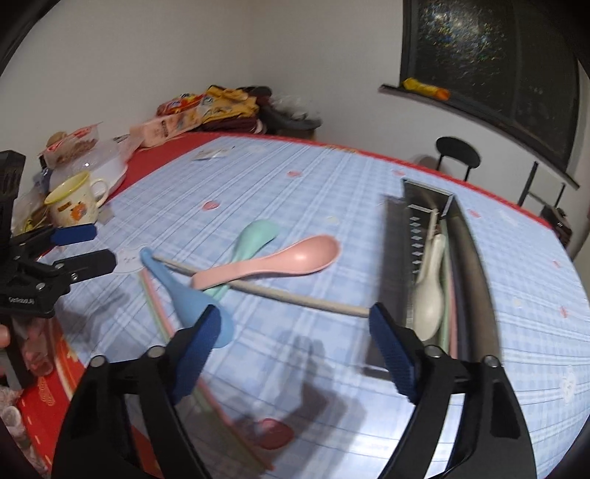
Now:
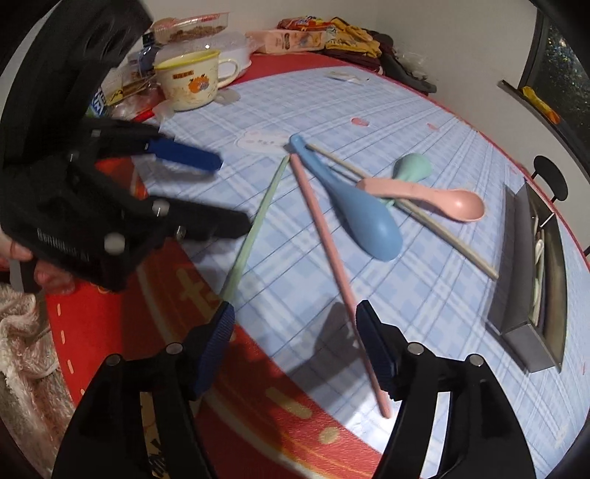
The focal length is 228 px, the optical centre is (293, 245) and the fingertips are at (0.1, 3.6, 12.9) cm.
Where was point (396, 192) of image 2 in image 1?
[221, 278]
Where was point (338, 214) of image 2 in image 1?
[178, 315]
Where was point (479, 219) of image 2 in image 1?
[337, 258]
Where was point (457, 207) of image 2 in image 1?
[300, 261]
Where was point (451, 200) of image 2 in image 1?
[290, 258]
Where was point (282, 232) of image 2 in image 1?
[140, 343]
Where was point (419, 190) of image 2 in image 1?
[244, 267]
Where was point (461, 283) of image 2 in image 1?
[316, 340]
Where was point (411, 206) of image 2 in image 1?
[243, 283]
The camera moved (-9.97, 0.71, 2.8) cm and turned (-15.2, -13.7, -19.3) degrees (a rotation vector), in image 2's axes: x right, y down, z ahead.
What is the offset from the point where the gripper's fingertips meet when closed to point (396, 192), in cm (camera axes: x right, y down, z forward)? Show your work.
Match in image 1: (221, 278)
Lens distortion: too large to triangulate
Depth ≈ 17.2 cm
Right of the camera ≈ 8.6 cm
Down from the camera ≈ -4.4 cm
From the fingertips = (right, down, depth) − fingertips = (8.6, -4.4, 17.2) − (0.1, 3.6, 12.9) = (8.5, -8.0, 4.3) cm
Between the fingers? no
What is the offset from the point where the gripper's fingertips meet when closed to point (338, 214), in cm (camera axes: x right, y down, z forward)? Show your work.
Match in image 1: (178, 315)
Lens distortion: too large to triangulate
Depth ≈ 17.8 cm
Right of the camera = (x − centre x) × depth / focal length = (338 − 293) × 17.8 / 228 = 3.5 cm
Down from the camera = (y − centre y) × depth / focal length = (214 − 245) × 17.8 / 228 = -2.4 cm
From the fingertips = (right, down, depth) − fingertips = (3.5, -2.4, 17.8) − (0.1, 3.6, 12.9) = (3.4, -6.0, 4.9) cm
Between the fingers? no
